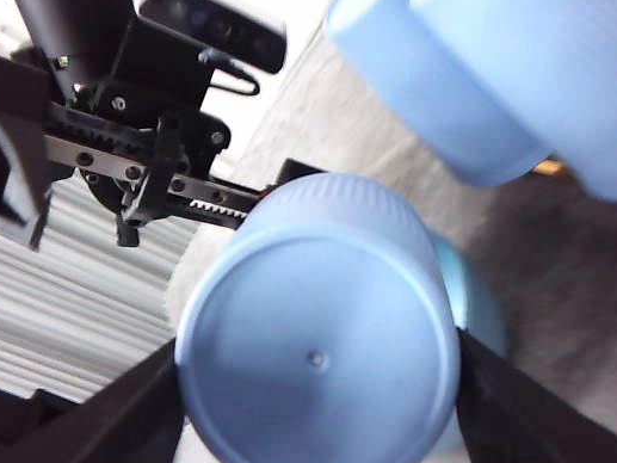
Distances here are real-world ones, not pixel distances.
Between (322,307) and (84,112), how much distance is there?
174 millimetres

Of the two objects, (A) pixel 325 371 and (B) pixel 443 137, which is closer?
(A) pixel 325 371

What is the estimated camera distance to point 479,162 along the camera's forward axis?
0.253 metres

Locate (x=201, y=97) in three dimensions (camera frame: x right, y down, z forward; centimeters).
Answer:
(-4.9, -6.2, 24.7)

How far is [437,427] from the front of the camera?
10.2 cm

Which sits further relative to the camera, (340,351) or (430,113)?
(430,113)

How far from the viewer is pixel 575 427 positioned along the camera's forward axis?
81 mm

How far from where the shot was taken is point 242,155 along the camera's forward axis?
0.841 m

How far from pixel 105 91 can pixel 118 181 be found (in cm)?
4.1

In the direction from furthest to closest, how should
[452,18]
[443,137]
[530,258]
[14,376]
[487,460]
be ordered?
[14,376]
[530,258]
[443,137]
[452,18]
[487,460]

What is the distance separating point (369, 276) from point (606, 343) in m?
0.174

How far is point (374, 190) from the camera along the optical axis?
12.9 centimetres

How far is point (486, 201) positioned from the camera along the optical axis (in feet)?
1.074

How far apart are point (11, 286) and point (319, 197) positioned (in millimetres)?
1395

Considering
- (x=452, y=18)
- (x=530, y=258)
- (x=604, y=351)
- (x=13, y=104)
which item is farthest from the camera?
(x=530, y=258)

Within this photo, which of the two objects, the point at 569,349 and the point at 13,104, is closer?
the point at 13,104

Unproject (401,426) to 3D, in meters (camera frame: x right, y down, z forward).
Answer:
(0.018, 0.037, 0.104)

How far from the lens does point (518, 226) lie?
29.6 centimetres

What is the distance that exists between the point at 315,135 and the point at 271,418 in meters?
0.534

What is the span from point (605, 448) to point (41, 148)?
0.207 meters

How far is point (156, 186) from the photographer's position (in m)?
0.248

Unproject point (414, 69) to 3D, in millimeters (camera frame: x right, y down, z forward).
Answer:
(45, -68, 226)

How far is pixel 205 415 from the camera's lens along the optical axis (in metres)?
0.105
